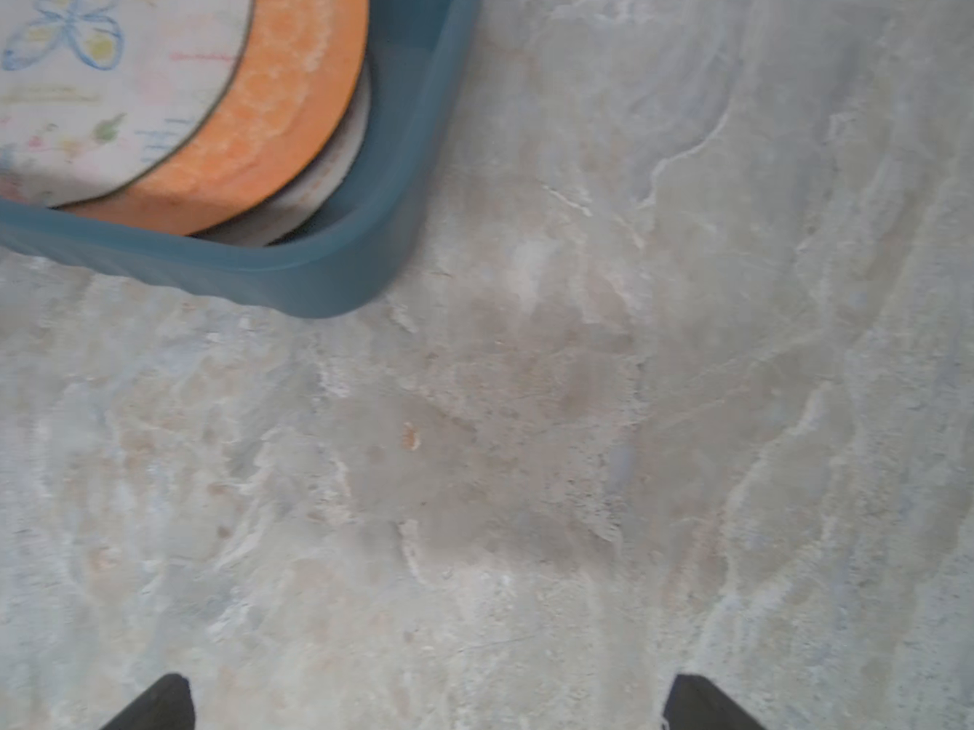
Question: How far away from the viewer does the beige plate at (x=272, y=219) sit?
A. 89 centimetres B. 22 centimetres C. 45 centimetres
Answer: B

